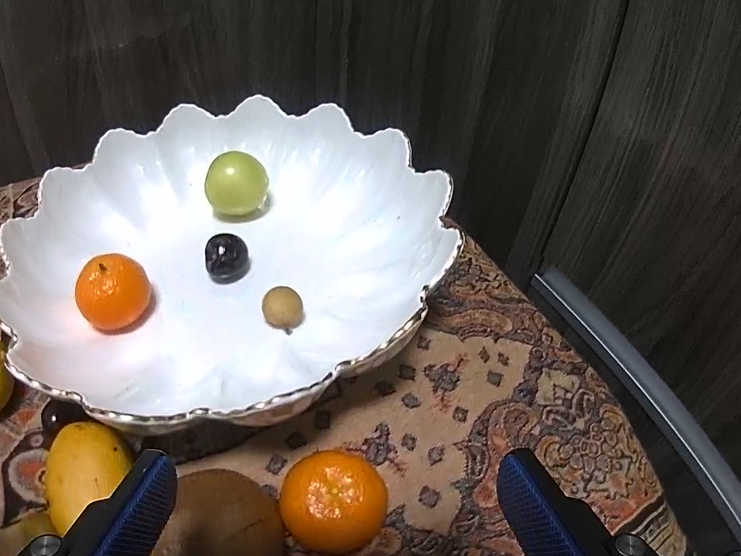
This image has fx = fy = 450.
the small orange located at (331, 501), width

Roughly 0.044 meters

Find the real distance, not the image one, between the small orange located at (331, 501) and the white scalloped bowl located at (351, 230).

Roughly 0.198 meters

